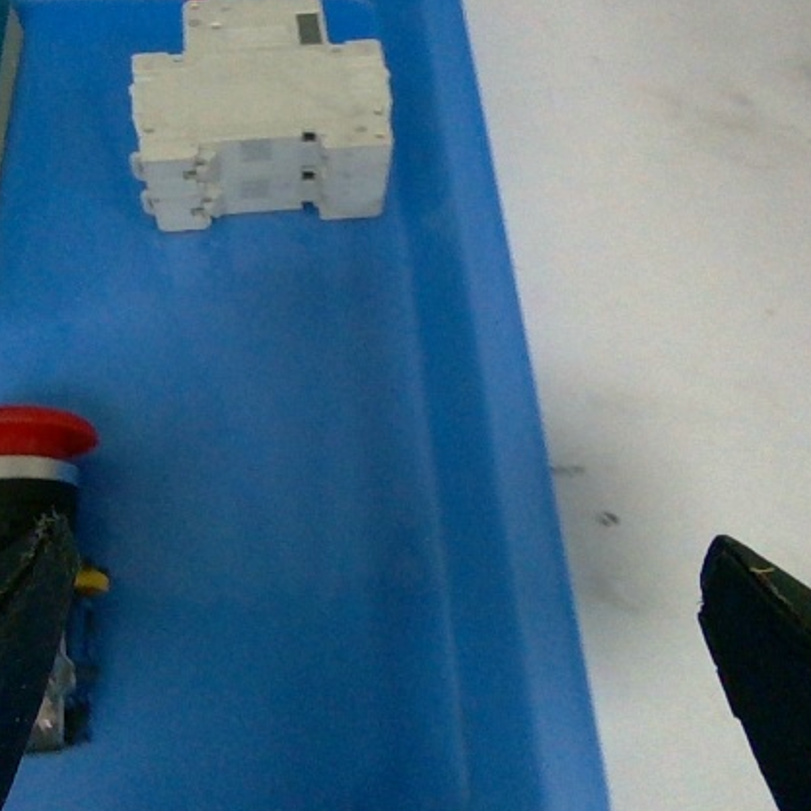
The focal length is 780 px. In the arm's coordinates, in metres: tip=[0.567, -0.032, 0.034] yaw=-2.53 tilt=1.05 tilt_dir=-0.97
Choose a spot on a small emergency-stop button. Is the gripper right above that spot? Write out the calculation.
Small emergency-stop button: pixel (20, 438)
Spot straight below the gripper: (324, 666)
Offset right in the picture: about -0.074 m
Offset up in the picture: about 0.044 m
Picture right, in the arm's axes = (cos(yaw), sin(yaw)) = (cos(-2.53), sin(-2.53)) = (-0.819, -0.574)
Picture up, in the arm's axes = (-sin(yaw), cos(yaw)) = (0.574, -0.819)
Move = offset right * picture right + offset up * picture up = -0.074 * (-0.819, -0.574) + 0.044 * (0.574, -0.819) = (0.086, 0.006) m
Target = tip + move = (0.567, -0.032) + (0.086, 0.006) = (0.653, -0.026) m
Length of the move = sqrt(0.086^2 + 0.006^2) = 0.086 m
Lined up (within 0.02 m)? 0.086 >= 0.02, so no
